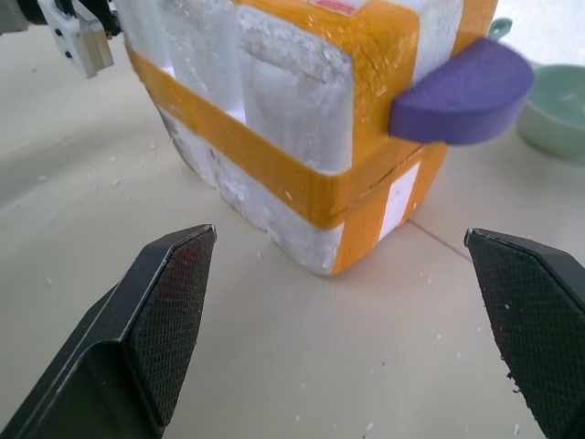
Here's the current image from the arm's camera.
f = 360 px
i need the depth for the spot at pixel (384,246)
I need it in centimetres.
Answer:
33.9 cm.
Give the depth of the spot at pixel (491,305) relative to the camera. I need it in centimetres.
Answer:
8.9 cm.
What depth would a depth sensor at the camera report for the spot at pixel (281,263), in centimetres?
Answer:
33.0 cm.
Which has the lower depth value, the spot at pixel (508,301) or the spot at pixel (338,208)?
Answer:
The spot at pixel (508,301).
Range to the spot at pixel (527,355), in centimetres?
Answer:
7.4 cm.
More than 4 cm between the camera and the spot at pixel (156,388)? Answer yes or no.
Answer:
Yes.
